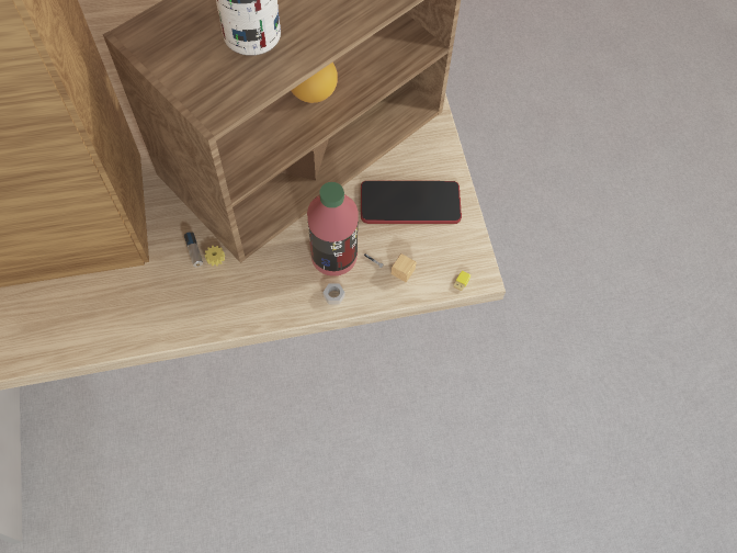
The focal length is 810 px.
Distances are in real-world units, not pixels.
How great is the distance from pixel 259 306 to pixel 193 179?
193 millimetres

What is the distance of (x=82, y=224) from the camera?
3.317 ft

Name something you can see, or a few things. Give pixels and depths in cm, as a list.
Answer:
- block (403, 268): 110.9 cm
- battery (193, 249): 112.6 cm
- phone (410, 202): 117.5 cm

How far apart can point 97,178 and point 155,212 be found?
9.31 inches

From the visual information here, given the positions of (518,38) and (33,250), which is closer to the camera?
(33,250)

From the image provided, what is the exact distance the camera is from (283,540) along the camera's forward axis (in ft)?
6.071

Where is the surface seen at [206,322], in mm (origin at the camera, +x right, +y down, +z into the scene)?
(-217, 61, 1094)

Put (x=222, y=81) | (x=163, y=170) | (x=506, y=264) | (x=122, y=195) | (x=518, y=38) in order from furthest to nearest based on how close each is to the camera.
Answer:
(x=518, y=38) → (x=506, y=264) → (x=163, y=170) → (x=122, y=195) → (x=222, y=81)

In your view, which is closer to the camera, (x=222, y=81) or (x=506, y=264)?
(x=222, y=81)

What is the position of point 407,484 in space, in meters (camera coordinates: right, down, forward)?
(0.093, 0.492, 1.911)

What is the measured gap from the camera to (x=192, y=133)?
2.968 feet

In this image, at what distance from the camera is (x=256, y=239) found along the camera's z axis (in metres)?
1.141

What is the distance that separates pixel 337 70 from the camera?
1.100m

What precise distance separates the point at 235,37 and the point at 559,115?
167.5cm

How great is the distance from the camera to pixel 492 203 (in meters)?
2.258

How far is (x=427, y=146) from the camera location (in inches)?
48.38

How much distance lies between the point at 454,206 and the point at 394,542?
0.986 meters

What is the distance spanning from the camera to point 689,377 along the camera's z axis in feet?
6.699
